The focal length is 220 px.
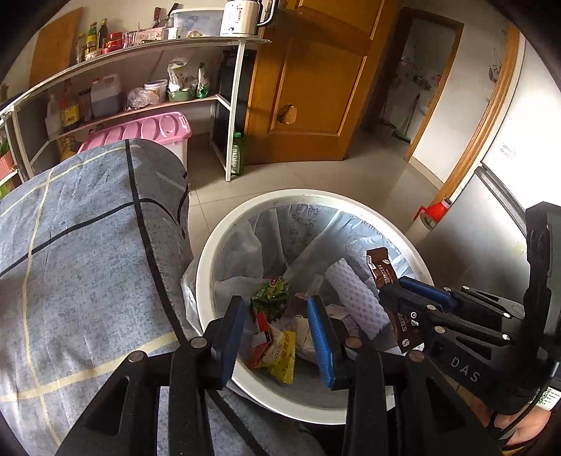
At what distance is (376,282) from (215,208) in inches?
34.77

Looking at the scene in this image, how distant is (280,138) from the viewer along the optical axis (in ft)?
3.706

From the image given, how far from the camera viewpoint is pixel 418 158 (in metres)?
1.870

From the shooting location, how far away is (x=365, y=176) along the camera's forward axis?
1449 mm

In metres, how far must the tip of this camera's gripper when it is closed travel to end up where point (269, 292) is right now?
0.152

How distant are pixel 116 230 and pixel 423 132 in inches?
101.31

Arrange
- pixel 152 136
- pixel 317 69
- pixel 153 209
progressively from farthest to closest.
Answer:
pixel 317 69
pixel 152 136
pixel 153 209

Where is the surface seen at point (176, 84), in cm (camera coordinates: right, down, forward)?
(-49.2, -78.0, 73.6)

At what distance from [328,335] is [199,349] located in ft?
0.171

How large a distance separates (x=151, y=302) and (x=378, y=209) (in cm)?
131.9

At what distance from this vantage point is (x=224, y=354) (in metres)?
0.069

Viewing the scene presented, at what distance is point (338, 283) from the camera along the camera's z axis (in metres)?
0.264

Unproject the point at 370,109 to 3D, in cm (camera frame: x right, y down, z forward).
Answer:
(116.8, -170.9, 214.5)

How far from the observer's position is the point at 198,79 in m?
0.787

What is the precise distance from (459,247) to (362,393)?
65.6cm

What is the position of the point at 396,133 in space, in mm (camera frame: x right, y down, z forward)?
(1769, -1687, 2564)

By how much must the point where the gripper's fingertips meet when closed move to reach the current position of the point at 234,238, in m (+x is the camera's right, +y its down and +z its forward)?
(-0.043, -0.042, 0.076)

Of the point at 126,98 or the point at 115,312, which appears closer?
the point at 115,312

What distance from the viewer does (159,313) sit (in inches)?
5.16

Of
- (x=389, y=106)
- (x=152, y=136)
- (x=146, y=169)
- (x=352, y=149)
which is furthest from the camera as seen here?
(x=389, y=106)

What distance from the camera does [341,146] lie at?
135.8 centimetres

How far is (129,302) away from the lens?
0.128 meters

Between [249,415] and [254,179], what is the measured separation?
1.127 metres

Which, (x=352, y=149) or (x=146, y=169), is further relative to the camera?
(x=352, y=149)

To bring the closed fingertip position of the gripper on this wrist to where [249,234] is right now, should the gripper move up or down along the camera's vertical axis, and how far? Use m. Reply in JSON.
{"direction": "up", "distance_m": 0.046}

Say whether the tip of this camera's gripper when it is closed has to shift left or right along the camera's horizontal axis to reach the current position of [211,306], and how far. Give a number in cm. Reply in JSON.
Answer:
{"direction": "left", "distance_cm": 4.7}

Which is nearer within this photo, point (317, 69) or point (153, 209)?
point (153, 209)
